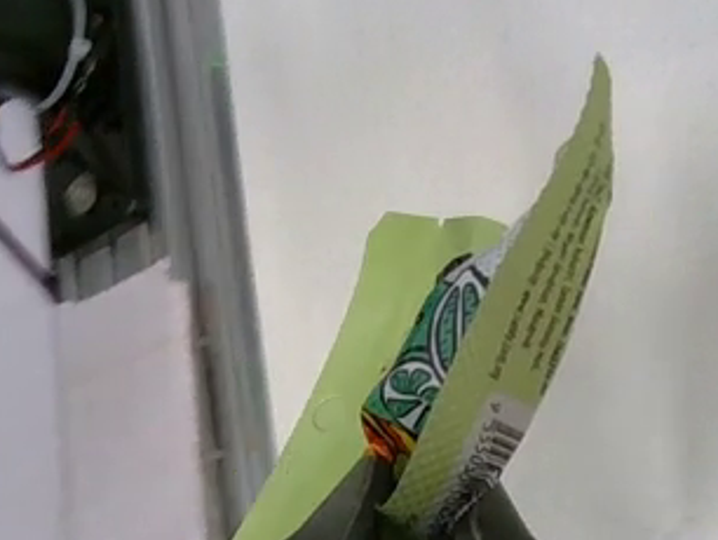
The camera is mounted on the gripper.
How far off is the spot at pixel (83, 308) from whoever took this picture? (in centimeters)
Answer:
about 46.8 centimeters
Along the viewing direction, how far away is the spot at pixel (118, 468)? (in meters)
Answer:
about 0.428 meters
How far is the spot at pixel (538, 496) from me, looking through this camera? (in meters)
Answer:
about 0.279 meters
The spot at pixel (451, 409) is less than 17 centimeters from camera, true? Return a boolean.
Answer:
true
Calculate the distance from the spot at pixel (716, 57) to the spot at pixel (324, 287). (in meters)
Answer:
about 0.163 meters
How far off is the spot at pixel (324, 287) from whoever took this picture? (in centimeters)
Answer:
about 35.5 centimeters
